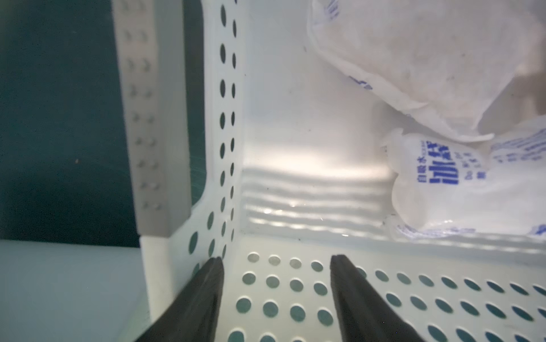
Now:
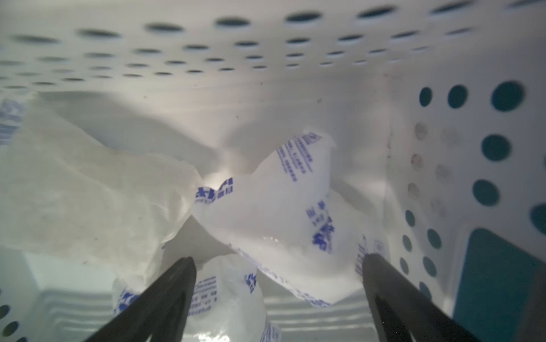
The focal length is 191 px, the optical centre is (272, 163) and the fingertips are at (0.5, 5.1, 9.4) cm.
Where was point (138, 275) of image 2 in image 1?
[467, 117]
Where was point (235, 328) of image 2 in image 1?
out of view
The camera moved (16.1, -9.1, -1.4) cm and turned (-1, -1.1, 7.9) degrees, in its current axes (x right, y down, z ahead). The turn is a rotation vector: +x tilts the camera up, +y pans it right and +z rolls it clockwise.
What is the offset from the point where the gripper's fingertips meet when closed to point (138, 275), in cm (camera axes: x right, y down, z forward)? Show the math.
Match in image 1: (467, 117)
Lens distortion: small
With the camera's turn undone = (467, 117) rotated by (1, 1.1, -7.9) degrees = (467, 85)
Parallax in x = 467 − 138 = 329 px
Pixels from centre = 467 − 272 = 195 px
Depth = (focal length × move right − pixels from centre × move ahead) / parallax = (191 × 16.1 − 195 × (-1.4)) / 329 = (3075.1 − (-273)) / 329 = 3348.1 / 329 = 10.2 cm
Right of the camera ≈ -7.1 cm
Down from the camera ≈ 5.6 cm
From the fingertips = (right, down, depth) − fingertips = (-7.1, 5.6, 10.2) − (0.5, 5.1, 9.4) = (-7.6, 0.5, 0.8) cm
Is that point where the fingertips would close? no
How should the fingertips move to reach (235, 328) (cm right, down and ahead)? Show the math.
Match in image 1: out of view, so can't triangulate
Estimated depth ≈ 10.4 cm
Right of the camera ≈ -2.0 cm
Down from the camera ≈ 8.3 cm
From the fingertips = (right, down, depth) − fingertips = (-2.0, 8.3, 10.4) − (0.5, 5.1, 9.4) = (-2.5, 3.2, 1.0) cm
Is that point where the fingertips would close? no
